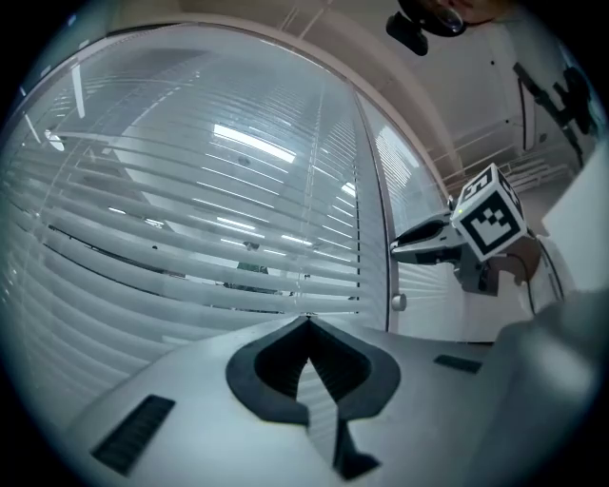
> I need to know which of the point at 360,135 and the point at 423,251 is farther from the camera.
The point at 360,135
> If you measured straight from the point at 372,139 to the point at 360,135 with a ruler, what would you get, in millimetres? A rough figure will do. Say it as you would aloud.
Forty-seven millimetres
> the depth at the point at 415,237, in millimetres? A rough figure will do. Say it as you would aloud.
Two hundred twenty-three millimetres
